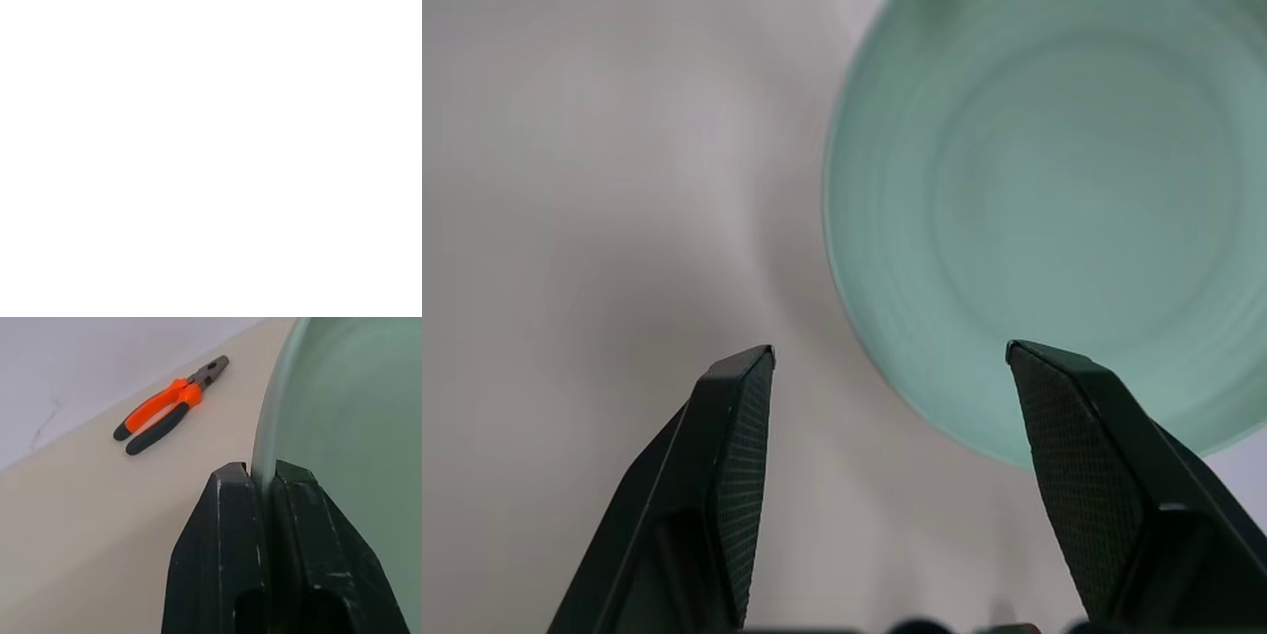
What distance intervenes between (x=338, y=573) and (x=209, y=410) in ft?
1.320

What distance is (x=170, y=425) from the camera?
456mm

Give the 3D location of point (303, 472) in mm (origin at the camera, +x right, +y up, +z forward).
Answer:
(18, 1, 87)

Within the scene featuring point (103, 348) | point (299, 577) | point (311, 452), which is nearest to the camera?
point (299, 577)

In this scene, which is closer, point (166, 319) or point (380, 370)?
point (380, 370)

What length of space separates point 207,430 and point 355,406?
31.1 centimetres

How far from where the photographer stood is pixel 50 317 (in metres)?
0.444

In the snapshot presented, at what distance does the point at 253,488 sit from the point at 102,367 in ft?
1.484

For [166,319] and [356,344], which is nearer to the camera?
[356,344]

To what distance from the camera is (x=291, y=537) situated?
0.234ft

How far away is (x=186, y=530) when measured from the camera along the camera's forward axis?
78 mm

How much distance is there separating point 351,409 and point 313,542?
0.248 feet

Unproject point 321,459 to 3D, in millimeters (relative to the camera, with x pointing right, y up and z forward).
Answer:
(32, 5, 127)

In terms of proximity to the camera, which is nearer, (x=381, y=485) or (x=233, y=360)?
(x=381, y=485)

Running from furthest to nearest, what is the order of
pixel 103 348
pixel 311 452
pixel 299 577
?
pixel 103 348
pixel 311 452
pixel 299 577

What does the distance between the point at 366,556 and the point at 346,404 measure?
73 mm

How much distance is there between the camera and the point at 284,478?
0.084 metres

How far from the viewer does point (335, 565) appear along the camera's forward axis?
0.221ft

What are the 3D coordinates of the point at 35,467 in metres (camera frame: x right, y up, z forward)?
(-0.203, 0.009, 0.511)

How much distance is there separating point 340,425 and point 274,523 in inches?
2.51

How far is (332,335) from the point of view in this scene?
0.130 m

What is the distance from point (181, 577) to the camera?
0.227 feet

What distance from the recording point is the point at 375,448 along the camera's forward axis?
0.446 ft
